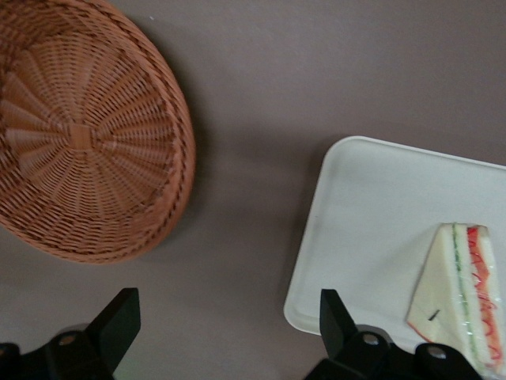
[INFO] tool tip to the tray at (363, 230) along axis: 0.196 metres
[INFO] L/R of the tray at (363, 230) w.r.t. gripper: right
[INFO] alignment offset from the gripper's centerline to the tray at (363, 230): right: 0.141 metres; down: 0.024 metres
